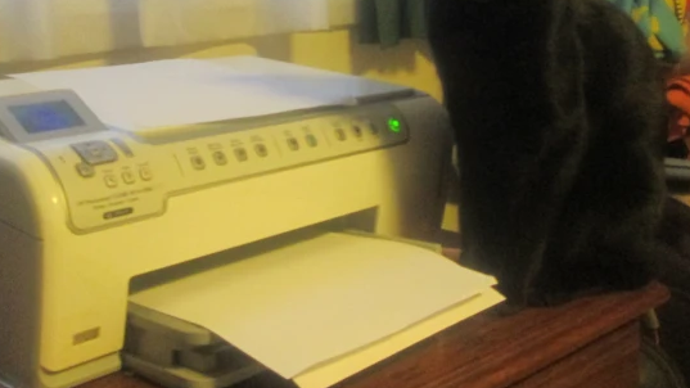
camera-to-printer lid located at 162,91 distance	117 centimeters
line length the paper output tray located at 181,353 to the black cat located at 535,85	39 centimeters
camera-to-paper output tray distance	100 centimeters
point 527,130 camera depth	118 centimeters
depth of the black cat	117 centimeters
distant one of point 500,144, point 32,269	point 500,144
